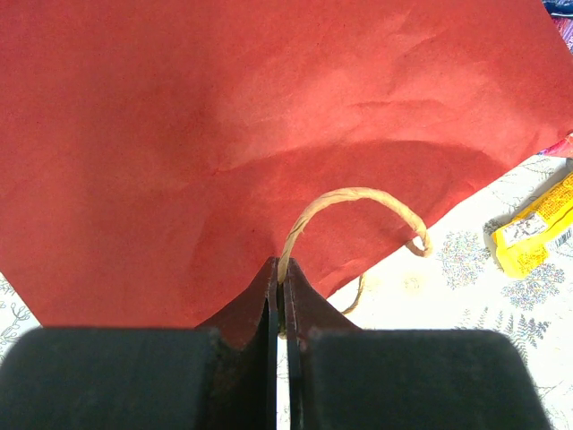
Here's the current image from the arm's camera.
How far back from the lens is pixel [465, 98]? 19.0cm.
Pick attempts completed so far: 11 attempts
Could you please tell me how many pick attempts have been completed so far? 11 attempts
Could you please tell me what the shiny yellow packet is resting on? A white patterned surface
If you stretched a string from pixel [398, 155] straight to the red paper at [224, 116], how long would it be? 10.3cm.
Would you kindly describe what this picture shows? A dark gripper is over a large red paper item with a twisted tan handle, lying on a white patterned surface with a yellow packet to the right.
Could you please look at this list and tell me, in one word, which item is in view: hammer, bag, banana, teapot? Bag
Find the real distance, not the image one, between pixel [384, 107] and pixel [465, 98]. 4.3cm.
